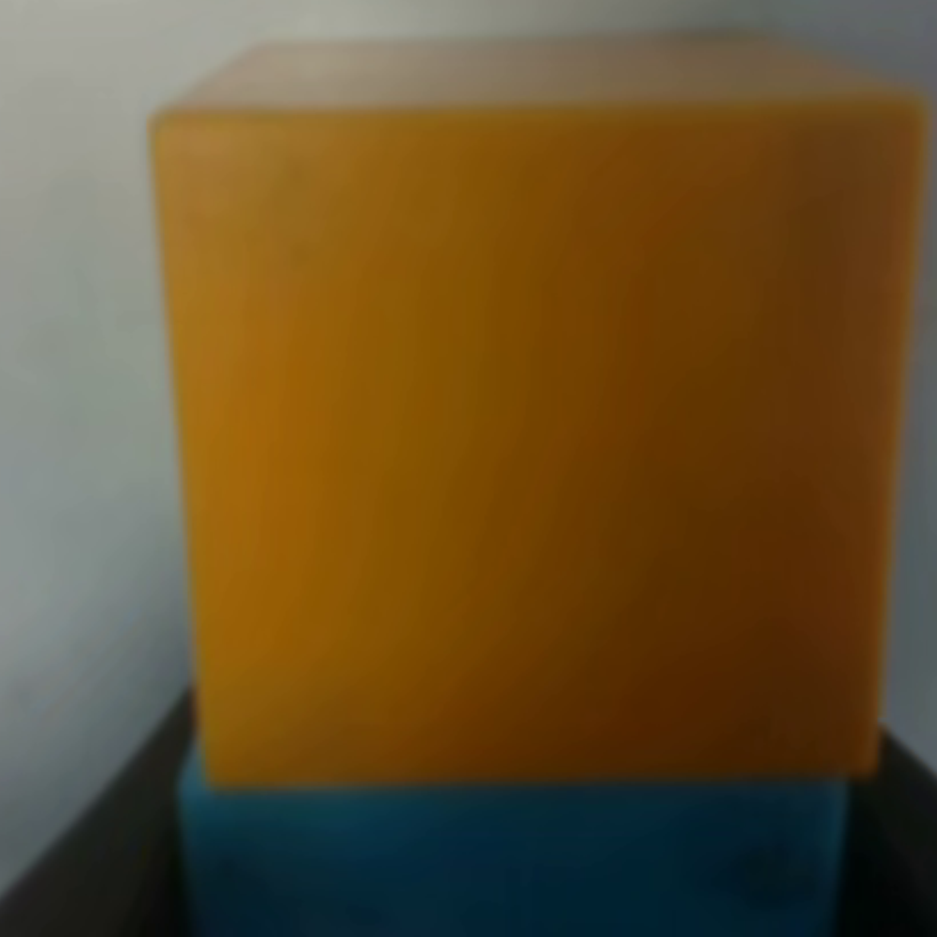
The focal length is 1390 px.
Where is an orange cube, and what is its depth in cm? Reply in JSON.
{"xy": [542, 318], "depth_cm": 7.5}
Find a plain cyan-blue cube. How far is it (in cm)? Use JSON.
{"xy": [435, 858], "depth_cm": 9.0}
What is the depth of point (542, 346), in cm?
7.5
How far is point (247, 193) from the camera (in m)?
0.072
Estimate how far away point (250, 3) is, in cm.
10.4
